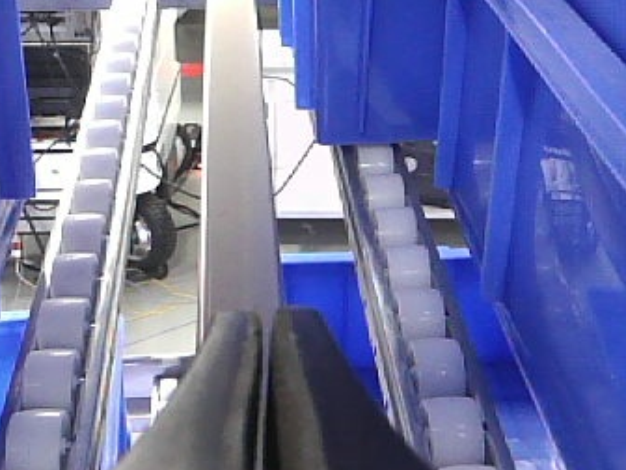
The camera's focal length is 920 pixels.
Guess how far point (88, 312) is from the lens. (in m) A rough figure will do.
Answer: about 0.45 m
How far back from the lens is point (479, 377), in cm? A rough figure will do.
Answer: about 42 cm
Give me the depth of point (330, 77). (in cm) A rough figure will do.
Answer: about 53 cm
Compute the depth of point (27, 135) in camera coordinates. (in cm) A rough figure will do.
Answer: about 46 cm
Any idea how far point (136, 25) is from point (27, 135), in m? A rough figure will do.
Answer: about 0.31 m
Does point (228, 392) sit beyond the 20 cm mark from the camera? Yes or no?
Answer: no
